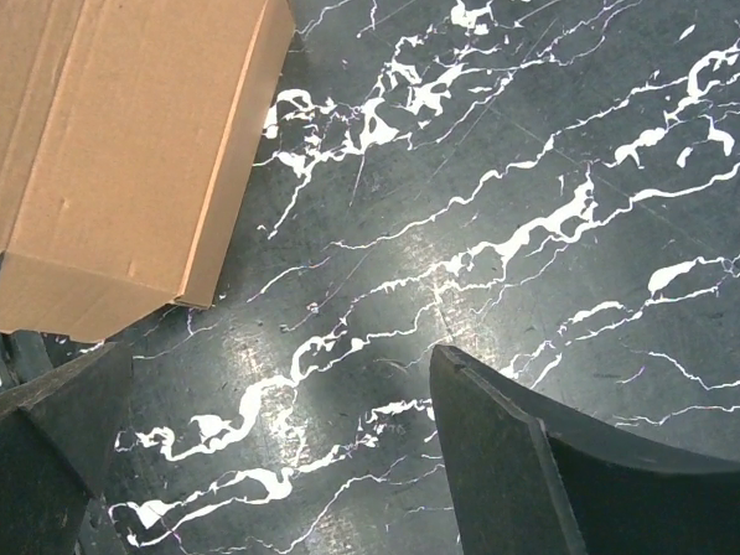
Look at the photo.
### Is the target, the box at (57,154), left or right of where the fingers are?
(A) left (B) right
A

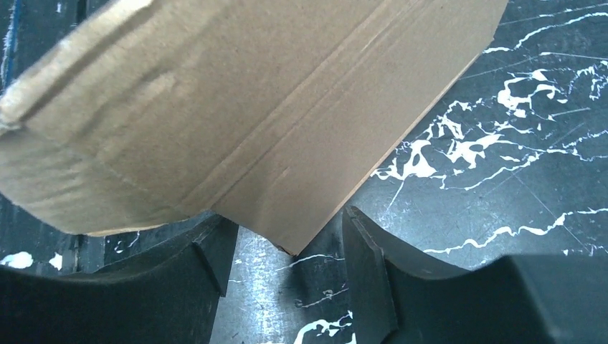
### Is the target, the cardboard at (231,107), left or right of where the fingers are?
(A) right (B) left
B

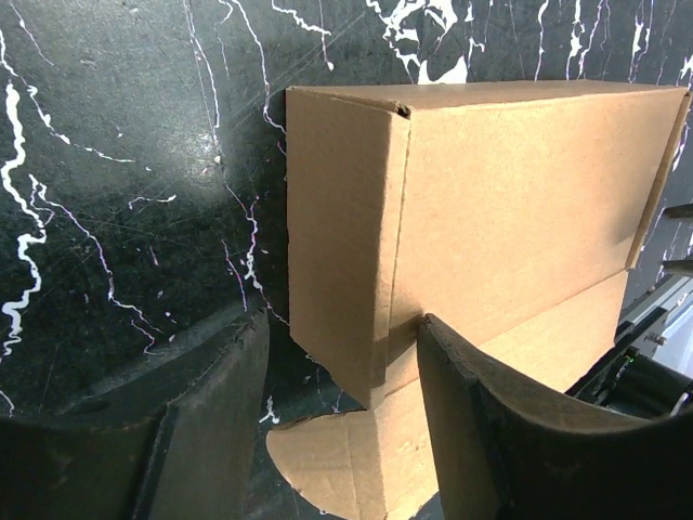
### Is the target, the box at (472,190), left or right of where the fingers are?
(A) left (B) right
B

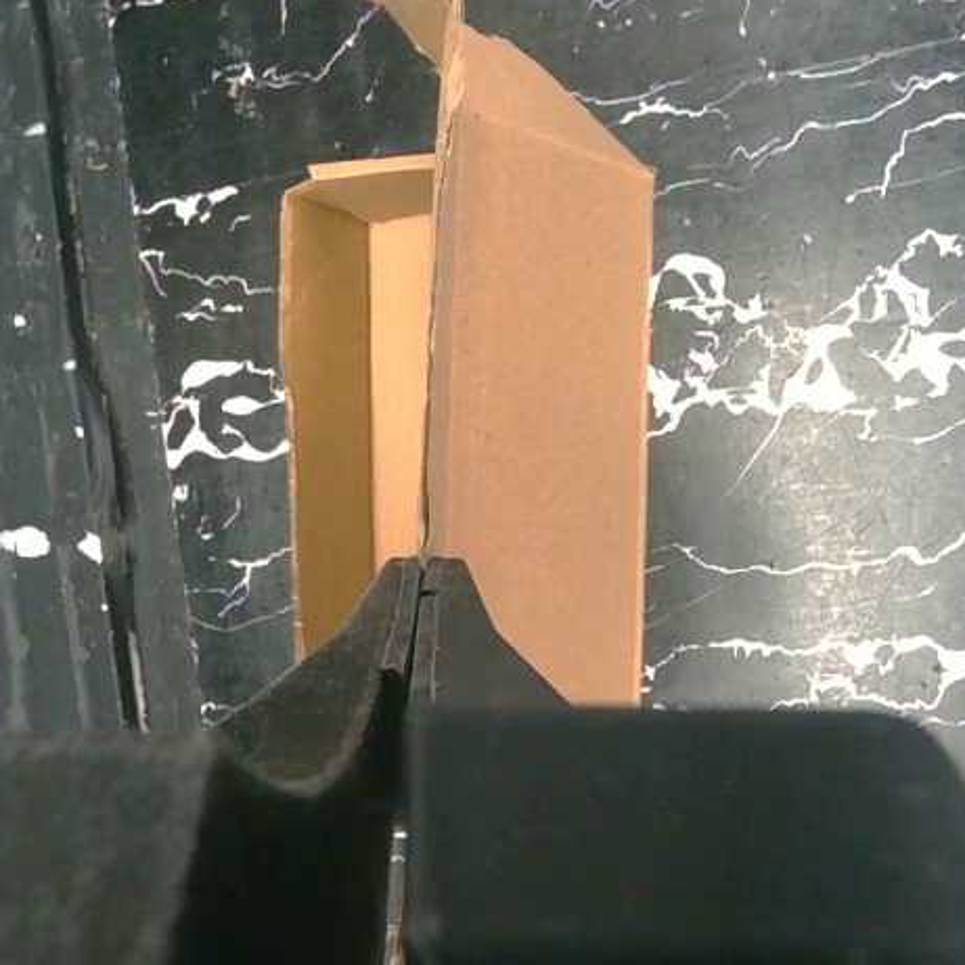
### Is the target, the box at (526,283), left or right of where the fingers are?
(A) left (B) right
B

